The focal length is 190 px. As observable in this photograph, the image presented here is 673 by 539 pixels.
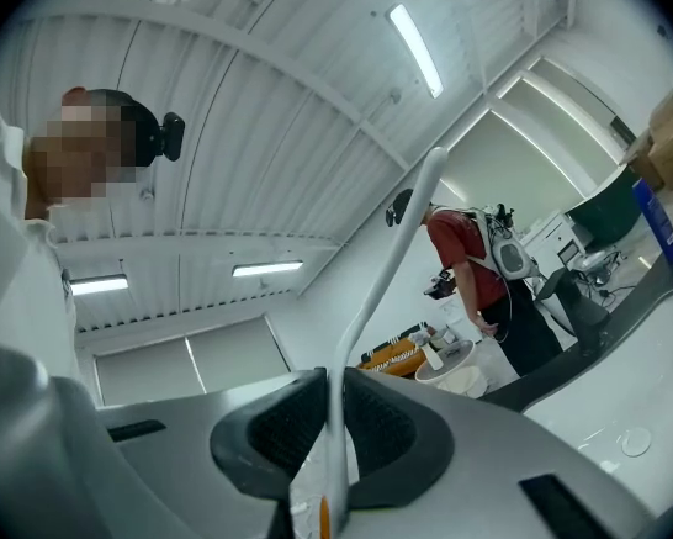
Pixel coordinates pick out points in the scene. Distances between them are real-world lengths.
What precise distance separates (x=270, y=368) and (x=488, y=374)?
374.8cm

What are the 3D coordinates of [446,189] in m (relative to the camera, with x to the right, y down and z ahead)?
(1.790, -1.315, 2.656)

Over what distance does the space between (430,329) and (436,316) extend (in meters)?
0.250

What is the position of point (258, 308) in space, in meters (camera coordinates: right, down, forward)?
(-1.780, 0.891, 3.972)

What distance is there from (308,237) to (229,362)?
285.7cm

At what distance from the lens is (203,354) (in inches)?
112.44

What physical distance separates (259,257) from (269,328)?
190.0 centimetres

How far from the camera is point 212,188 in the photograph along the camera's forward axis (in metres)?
1.612

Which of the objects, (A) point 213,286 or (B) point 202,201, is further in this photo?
(A) point 213,286

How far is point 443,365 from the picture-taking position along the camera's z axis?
1356 millimetres

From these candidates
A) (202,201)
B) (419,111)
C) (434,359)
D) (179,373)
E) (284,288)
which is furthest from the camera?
(284,288)

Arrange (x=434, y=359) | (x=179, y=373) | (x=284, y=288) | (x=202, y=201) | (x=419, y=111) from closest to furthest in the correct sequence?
(x=434, y=359)
(x=202, y=201)
(x=419, y=111)
(x=179, y=373)
(x=284, y=288)

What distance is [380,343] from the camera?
135.82 inches

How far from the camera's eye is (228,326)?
11.360 feet

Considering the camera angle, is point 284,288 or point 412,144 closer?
point 412,144

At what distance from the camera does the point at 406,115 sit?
2057 mm

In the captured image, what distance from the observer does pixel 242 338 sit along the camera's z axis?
137.84 inches

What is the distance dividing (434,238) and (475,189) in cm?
256.3

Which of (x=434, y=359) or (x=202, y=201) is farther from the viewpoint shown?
(x=202, y=201)

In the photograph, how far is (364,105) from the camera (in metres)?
1.702

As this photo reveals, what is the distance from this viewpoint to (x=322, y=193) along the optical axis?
259.1 centimetres

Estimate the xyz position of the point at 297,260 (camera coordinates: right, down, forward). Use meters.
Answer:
(-0.660, -0.149, 3.116)

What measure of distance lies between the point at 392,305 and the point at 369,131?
2.728 meters
